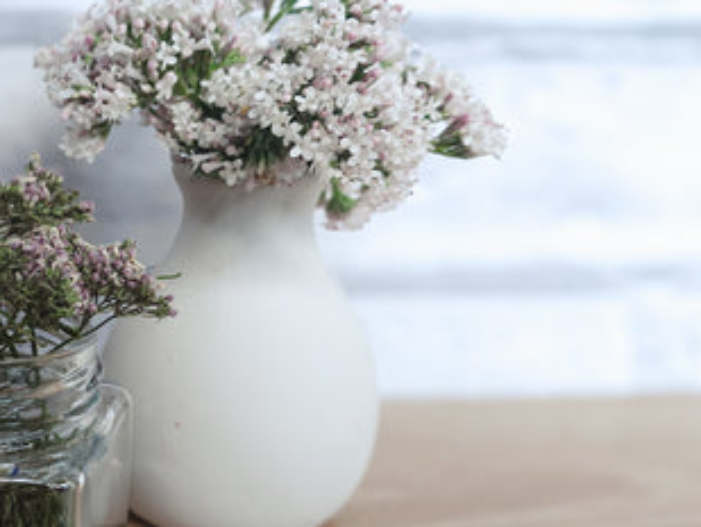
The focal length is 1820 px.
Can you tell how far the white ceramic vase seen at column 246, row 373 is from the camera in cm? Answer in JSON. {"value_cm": 44}
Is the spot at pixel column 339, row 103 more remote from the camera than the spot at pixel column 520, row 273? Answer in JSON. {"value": false}
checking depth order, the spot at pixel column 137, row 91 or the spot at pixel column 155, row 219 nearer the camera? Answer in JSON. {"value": "spot at pixel column 137, row 91"}
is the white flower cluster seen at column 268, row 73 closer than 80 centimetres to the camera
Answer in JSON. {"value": true}
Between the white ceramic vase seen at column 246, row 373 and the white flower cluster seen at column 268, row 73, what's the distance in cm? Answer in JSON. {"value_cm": 8}
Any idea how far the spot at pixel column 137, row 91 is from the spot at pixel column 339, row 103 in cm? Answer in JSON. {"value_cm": 5}
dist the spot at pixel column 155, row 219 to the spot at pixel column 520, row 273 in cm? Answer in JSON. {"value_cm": 12}
